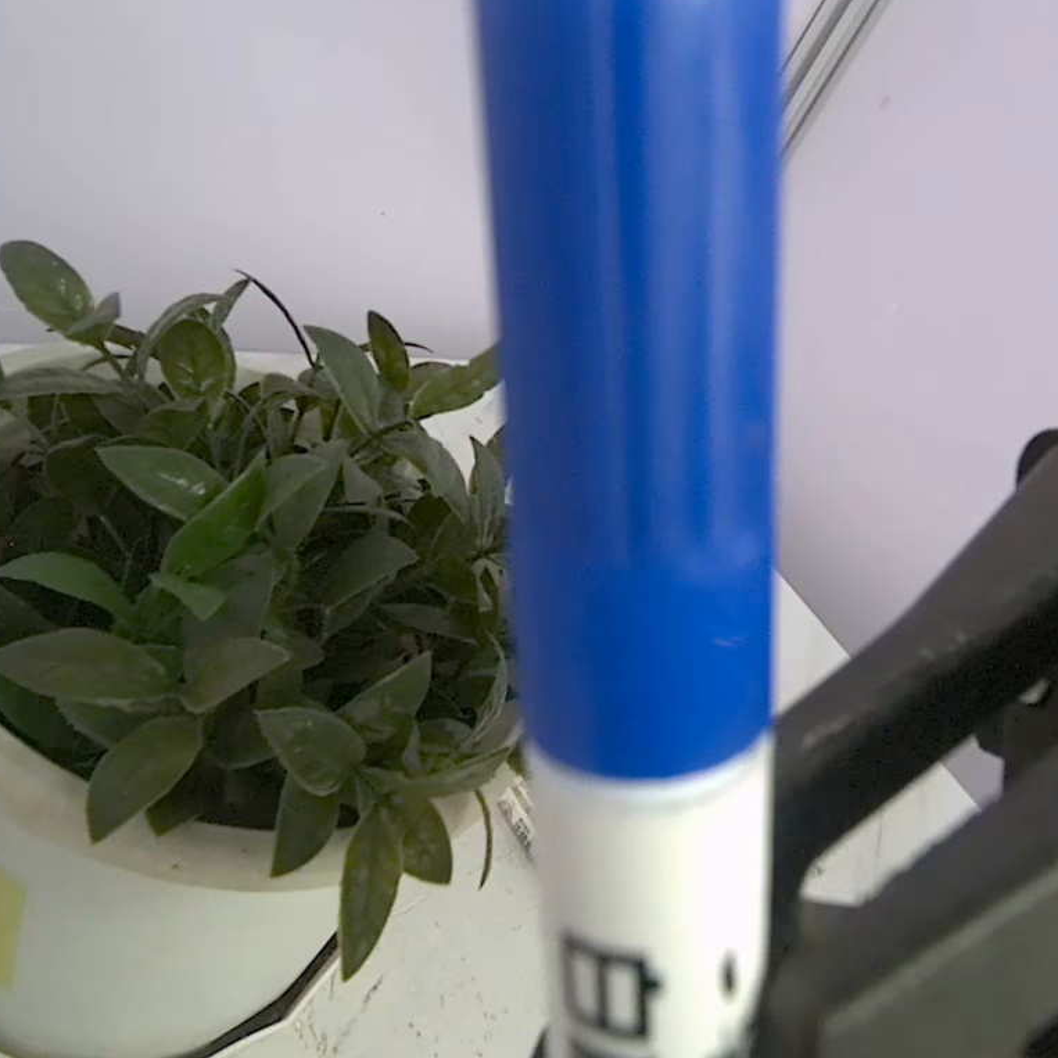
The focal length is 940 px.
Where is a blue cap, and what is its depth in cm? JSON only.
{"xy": [632, 42], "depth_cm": 3.7}
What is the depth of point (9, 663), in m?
0.16
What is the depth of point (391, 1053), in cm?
32.3
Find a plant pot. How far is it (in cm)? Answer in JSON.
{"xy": [97, 954], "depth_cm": 22.4}
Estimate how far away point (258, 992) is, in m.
0.28
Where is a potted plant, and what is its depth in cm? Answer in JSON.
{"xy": [198, 746], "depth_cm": 17.1}
